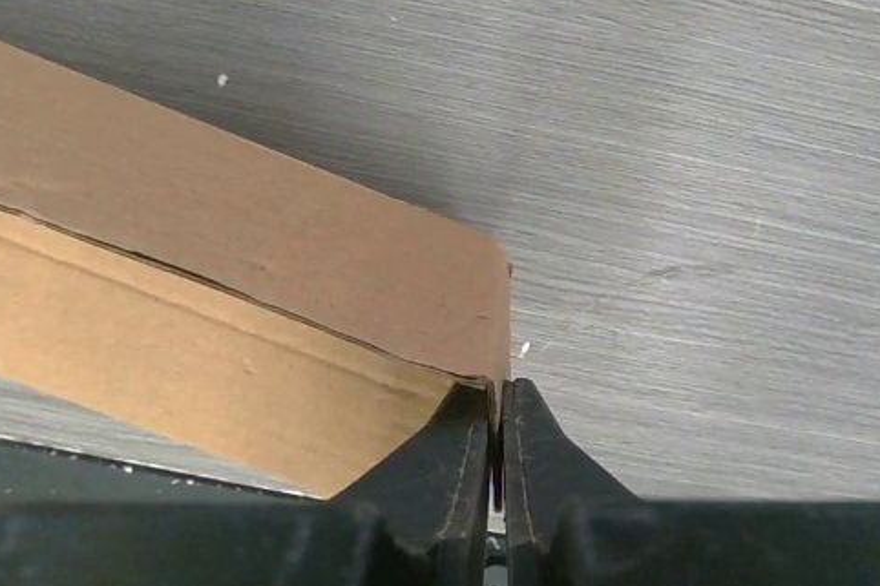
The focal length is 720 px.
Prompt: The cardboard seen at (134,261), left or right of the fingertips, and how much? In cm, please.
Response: Roughly 6.4 centimeters left.

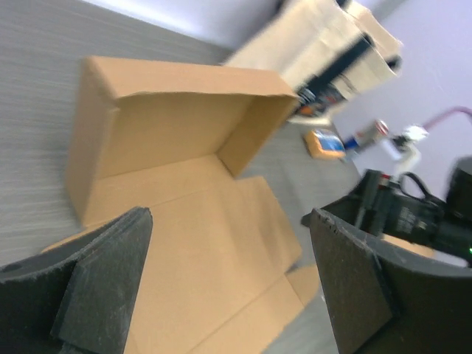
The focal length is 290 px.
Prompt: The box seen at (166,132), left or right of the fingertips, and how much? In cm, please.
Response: Roughly 8.4 centimeters left.

